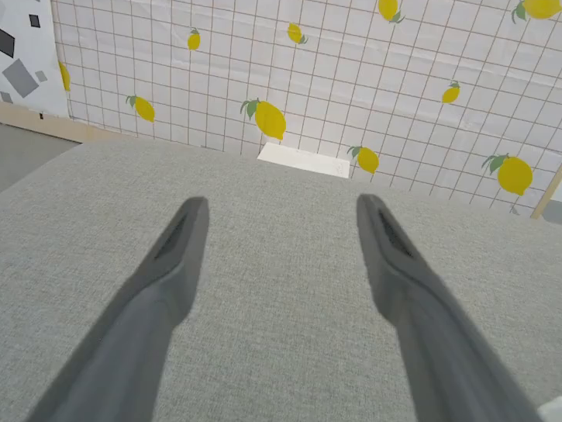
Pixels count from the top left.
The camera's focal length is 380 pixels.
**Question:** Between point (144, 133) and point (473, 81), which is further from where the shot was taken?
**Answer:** Probably point (144, 133).

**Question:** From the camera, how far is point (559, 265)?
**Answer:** Close to 0.343 meters.

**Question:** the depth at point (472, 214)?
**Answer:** It's 0.407 meters away.

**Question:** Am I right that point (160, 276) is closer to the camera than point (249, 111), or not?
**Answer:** Yes.

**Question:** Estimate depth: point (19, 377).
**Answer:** Roughly 0.199 meters from the viewpoint.

